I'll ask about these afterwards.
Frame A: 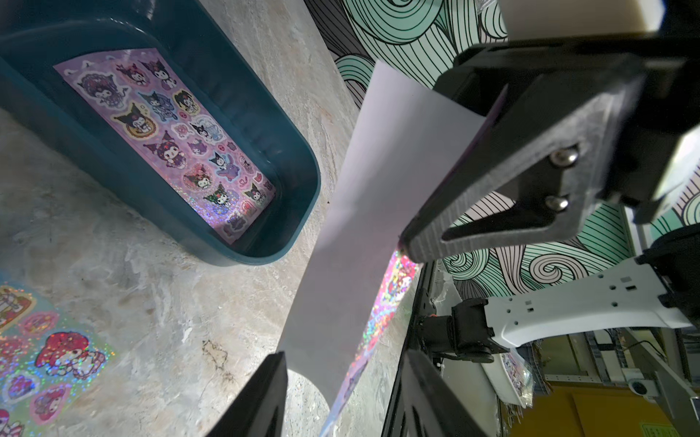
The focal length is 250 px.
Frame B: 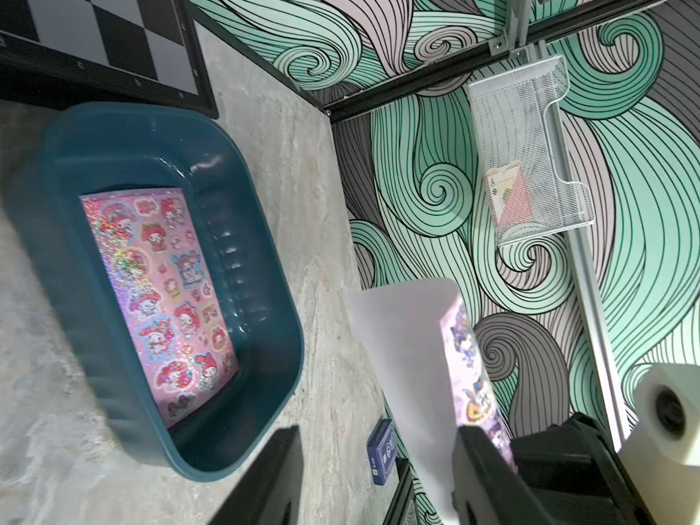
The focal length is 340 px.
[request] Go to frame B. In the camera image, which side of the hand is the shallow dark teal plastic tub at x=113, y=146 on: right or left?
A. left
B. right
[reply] A
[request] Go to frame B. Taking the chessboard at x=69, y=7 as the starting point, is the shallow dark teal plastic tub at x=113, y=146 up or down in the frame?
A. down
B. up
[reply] A
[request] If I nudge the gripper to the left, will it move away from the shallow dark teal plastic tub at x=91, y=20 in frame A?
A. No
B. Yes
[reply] A
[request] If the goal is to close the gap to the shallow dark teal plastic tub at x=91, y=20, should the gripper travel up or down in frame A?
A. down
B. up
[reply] B
